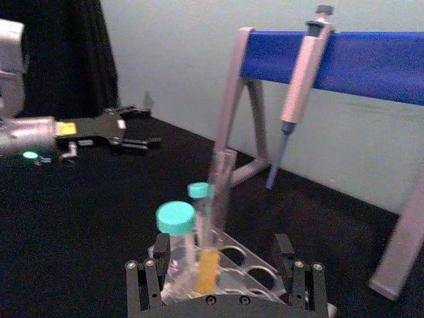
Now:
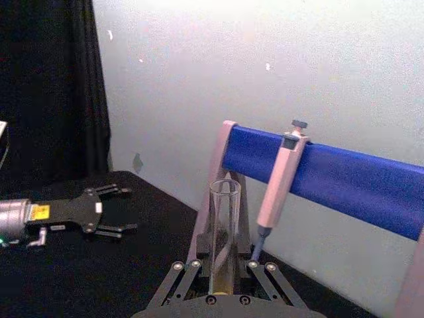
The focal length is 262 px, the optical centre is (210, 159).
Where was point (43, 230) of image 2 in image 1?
[73, 144]
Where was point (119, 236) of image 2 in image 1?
[145, 147]
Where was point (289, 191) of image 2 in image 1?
[313, 86]
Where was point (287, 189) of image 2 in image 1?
[312, 83]
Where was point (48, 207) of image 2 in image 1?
[73, 124]
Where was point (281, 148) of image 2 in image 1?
[306, 36]
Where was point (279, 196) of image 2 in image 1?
[303, 90]
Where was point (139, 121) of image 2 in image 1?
[146, 56]
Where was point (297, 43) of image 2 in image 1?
out of view
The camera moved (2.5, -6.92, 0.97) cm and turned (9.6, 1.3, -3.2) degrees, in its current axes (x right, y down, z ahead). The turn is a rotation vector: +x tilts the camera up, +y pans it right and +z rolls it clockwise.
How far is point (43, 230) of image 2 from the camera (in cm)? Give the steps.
Match in image 1: (73, 144)
Lens distortion: small
With the camera's turn undone = (73, 144) rotated by (-9.6, -1.3, 3.2) degrees = (65, 180)
Parallax in y = 180 - 230 = -50 px
Pixels from centre = 180 - 159 = 21 px
Depth = (focal length * move down - pixels from centre * move ahead) / parallax = (262 * (-6.92) - 21 * 0.97) / (-50) = (-1813.04 - 20.37) / (-50) = -1833.41 / (-50) = 36.7 cm
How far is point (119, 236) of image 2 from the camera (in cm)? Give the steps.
Match in image 1: (145, 147)
Lens distortion: small
With the camera's turn undone = (145, 147) rotated by (-9.6, -1.3, 3.2) degrees = (138, 187)
Parallax in y = 187 - 236 = -49 px
Pixels from centre = 187 - 159 = 28 px
Depth = (focal length * move down - pixels from centre * move ahead) / parallax = (262 * (-6.92) - 28 * 0.97) / (-49) = (-1813.04 - 27.16) / (-49) = -1840.2 / (-49) = 37.6 cm
